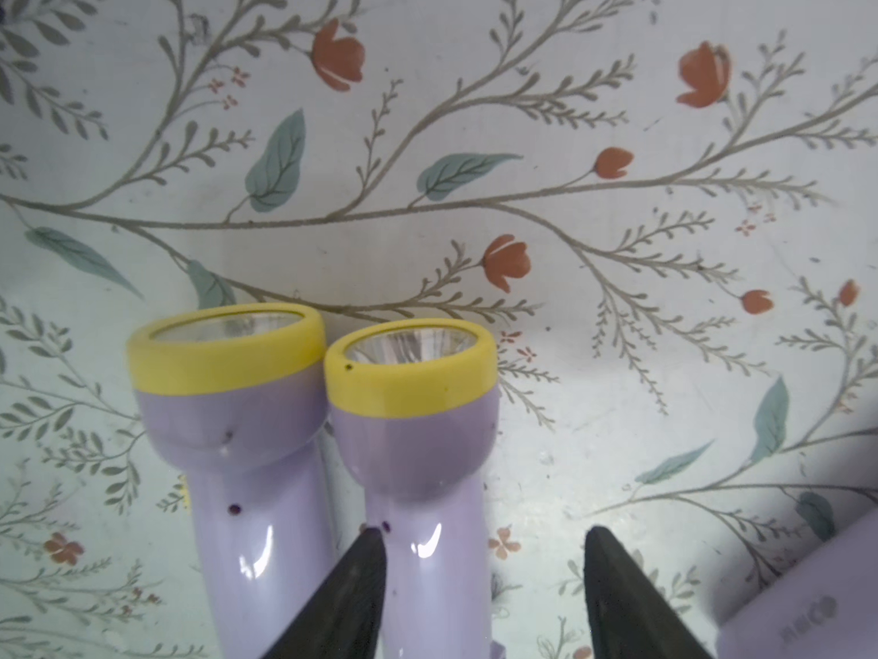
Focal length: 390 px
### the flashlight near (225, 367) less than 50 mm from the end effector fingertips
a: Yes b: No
b

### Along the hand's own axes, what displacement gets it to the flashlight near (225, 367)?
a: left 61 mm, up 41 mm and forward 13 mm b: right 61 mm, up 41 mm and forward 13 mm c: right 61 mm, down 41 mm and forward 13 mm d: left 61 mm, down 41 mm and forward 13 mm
a

